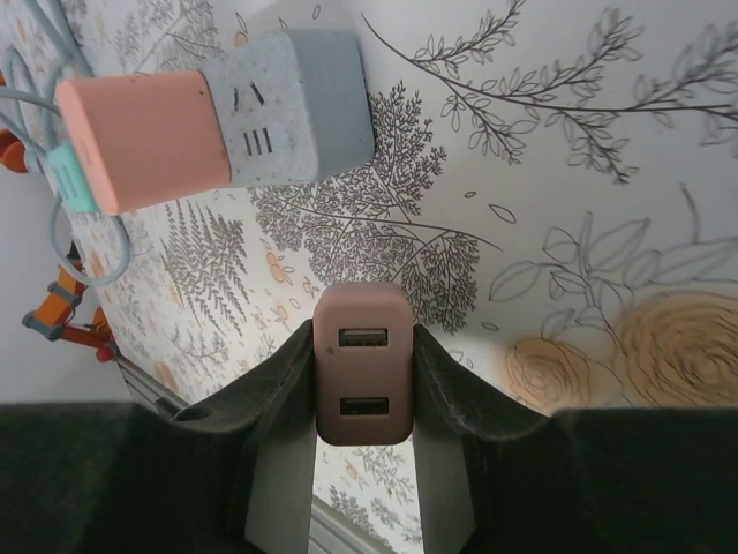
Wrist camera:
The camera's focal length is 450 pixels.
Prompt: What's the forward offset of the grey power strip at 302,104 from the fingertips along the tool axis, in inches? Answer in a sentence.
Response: Only counting the approach direction, the grey power strip at 302,104 is forward of the fingertip plane by 1.4 in.

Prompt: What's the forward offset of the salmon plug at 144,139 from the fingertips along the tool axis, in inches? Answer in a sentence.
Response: Only counting the approach direction, the salmon plug at 144,139 is forward of the fingertip plane by 1.8 in.

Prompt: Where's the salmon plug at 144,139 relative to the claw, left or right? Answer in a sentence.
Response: The side of the gripper that the salmon plug at 144,139 is on is the left.

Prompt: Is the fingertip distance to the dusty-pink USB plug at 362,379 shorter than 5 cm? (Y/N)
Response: Y

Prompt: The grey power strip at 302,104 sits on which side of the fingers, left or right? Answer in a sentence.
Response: Horizontally, the grey power strip at 302,104 is offset from the gripper to the left.

